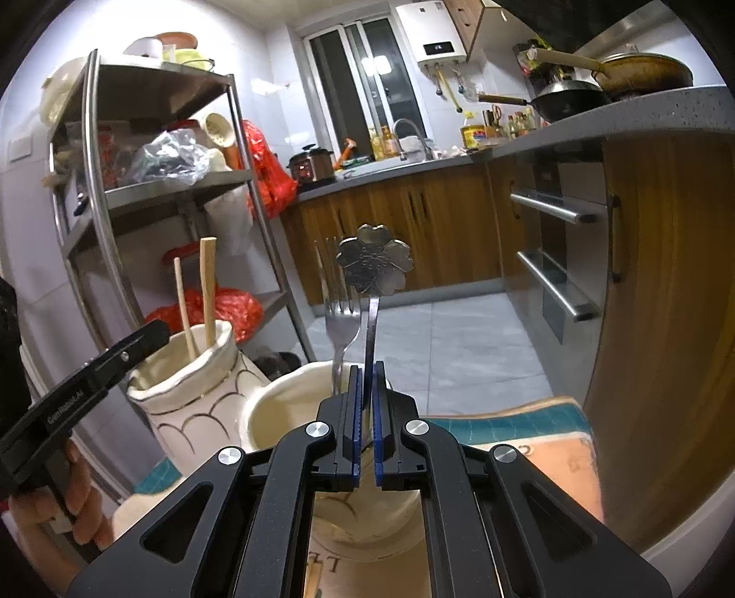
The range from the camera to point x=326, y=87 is 176.5 cm.
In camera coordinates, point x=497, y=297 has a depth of 148.2 cm.
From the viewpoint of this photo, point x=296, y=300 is 169.3 cm away.
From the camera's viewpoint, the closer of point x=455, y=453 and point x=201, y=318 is point x=455, y=453.
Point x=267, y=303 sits 85.8 cm from the camera.
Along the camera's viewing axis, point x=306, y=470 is 6.4 cm out.
